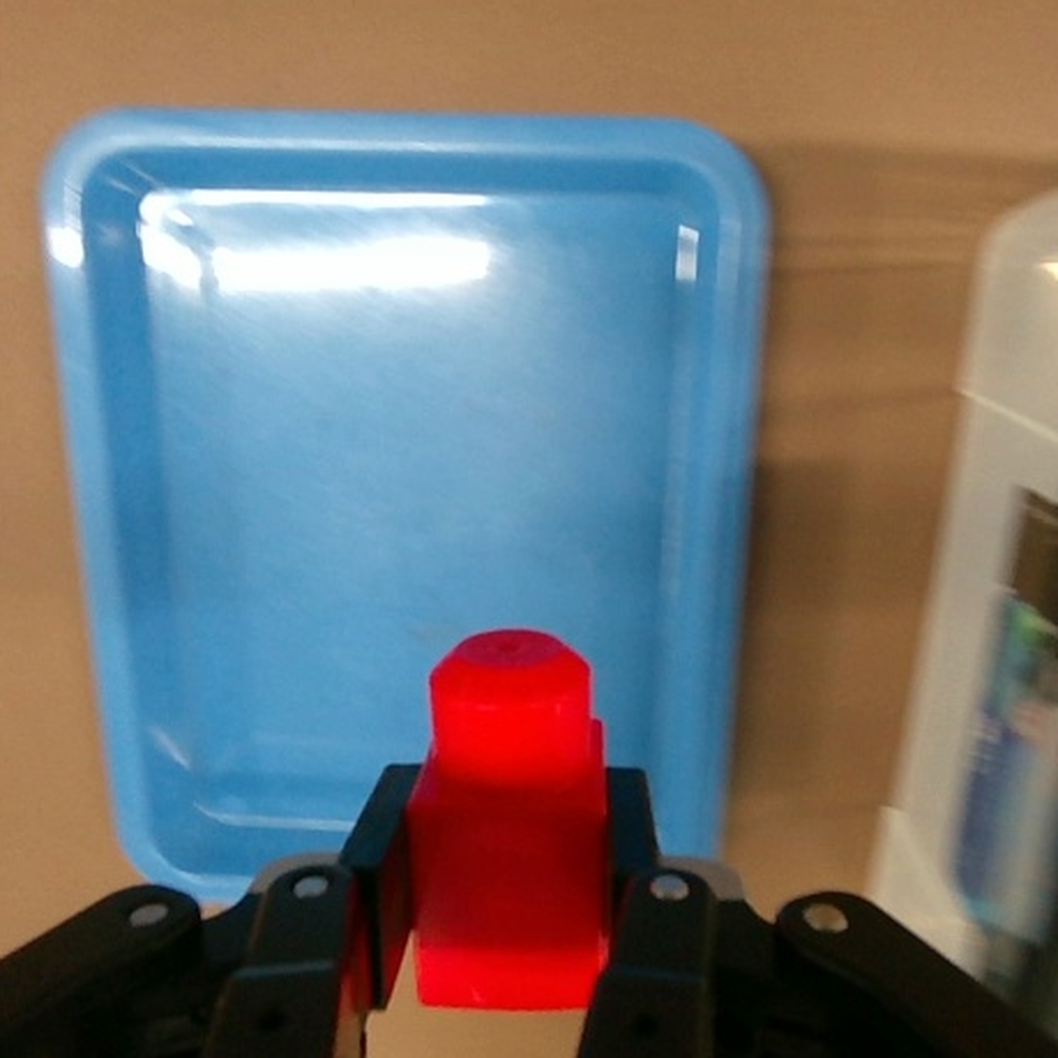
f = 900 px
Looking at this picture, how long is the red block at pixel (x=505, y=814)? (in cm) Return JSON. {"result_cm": 6.0}
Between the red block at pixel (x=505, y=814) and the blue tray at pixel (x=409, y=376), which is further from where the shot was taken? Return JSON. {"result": "blue tray"}
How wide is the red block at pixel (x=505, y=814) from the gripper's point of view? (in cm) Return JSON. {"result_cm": 3.1}
